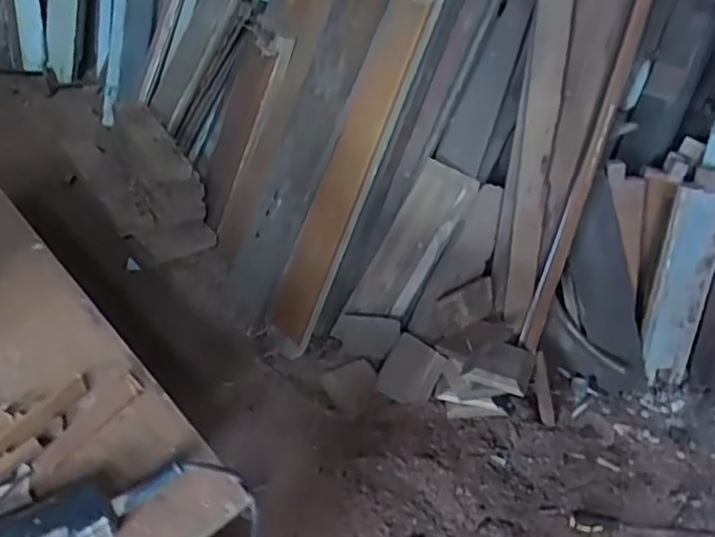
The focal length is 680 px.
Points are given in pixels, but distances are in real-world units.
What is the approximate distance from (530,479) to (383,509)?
350mm

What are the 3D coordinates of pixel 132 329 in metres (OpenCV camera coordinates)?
(-0.537, 0.144, 1.611)

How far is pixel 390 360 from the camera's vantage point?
165.1cm

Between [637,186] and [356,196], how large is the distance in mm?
654

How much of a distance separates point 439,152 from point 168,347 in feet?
2.649

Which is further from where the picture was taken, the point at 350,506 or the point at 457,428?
the point at 457,428

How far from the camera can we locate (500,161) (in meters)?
1.796

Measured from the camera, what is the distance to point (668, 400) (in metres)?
1.724

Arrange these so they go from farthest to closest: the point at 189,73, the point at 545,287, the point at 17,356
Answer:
the point at 189,73, the point at 545,287, the point at 17,356

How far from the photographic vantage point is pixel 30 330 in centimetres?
78.3

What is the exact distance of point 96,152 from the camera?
2063 millimetres

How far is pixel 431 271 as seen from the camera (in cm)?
162.7

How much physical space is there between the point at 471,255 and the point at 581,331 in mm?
355

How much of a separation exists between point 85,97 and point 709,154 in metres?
2.169

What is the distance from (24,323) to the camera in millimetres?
788

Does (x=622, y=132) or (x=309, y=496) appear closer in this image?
(x=309, y=496)

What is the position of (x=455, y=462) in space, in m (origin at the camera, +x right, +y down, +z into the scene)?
(0.217, 0.430, 1.498)

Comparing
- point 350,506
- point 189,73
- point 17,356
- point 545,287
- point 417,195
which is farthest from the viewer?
point 189,73

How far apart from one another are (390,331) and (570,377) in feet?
1.558

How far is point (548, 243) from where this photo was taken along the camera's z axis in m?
1.672

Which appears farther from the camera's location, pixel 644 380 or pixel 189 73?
pixel 189 73

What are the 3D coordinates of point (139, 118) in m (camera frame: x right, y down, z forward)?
(-0.614, -0.424, 1.908)

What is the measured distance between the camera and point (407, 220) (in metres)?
1.566
